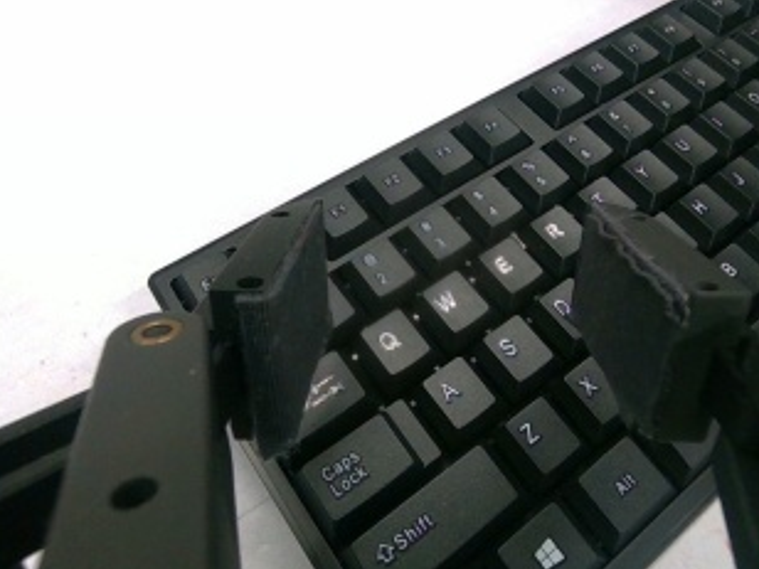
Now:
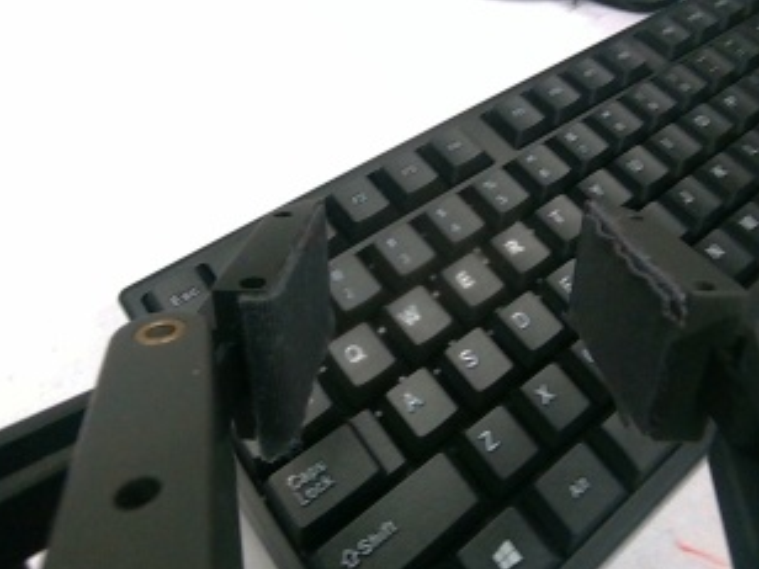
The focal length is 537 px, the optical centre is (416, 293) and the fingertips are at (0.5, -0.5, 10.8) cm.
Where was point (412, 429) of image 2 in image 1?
[450, 420]
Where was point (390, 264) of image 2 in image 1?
[425, 249]
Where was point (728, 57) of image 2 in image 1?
out of view
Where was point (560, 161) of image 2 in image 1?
[602, 141]
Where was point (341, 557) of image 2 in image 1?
[376, 552]
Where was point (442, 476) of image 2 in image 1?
[480, 470]
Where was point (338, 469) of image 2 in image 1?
[373, 460]
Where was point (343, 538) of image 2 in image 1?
[378, 532]
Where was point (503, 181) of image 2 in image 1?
[543, 162]
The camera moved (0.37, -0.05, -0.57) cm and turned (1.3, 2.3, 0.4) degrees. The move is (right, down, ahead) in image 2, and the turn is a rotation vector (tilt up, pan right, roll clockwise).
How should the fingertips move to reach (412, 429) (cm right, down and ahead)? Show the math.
In image 1: (450, 420)
Lens distortion: small
Corrected for the turn = (450, 420) rotated by (-1.3, -2.3, -0.4) degrees = (429, 433)
Shift in x = 429 - 412 = 17 px
Pixels from centre = 429 - 416 = 13 px
Depth = (focal length * move right - pixels from centre * move ahead) / shift = (537 * 0.37 - 13 * (-0.57)) / 17 = (198.69 - (-7.41)) / 17 = 206.1 / 17 = 12.1 cm
Right of the camera = (x - centre x) * depth / focal length = (412 - 416) * 12.1 / 537 = -0.1 cm
Down from the camera = (y - centre y) * depth / focal length = (429 - 293) * 12.1 / 537 = 3.1 cm
Offset = (right, down, depth) - fingertips = (-0.1, 3.1, 12.1) - (0.5, -0.5, 10.8) = (-0.6, 3.6, 1.3) cm
Is that point where the fingertips would close? no
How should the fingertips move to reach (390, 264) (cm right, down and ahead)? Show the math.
In image 1: (425, 249)
Lens distortion: small
Corrected for the turn = (425, 249) rotated by (-1.3, -2.3, -0.4) degrees = (403, 261)
Shift in x = 403 - 390 = 13 px
Pixels from centre = 403 - 416 = -13 px
Depth = (focal length * move right - pixels from centre * move ahead) / shift = (537 * 0.37 - (-13) * (-0.57)) / 13 = (198.69 - 7.41) / 13 = 191.28 / 13 = 14.7 cm
Right of the camera = (x - centre x) * depth / focal length = (390 - 416) * 14.7 / 537 = -0.7 cm
Down from the camera = (y - centre y) * depth / focal length = (264 - 293) * 14.7 / 537 = -0.8 cm
Offset = (right, down, depth) - fingertips = (-0.7, -0.8, 14.7) - (0.5, -0.5, 10.8) = (-1.2, -0.3, 3.9) cm
Is that point where the fingertips would close? no
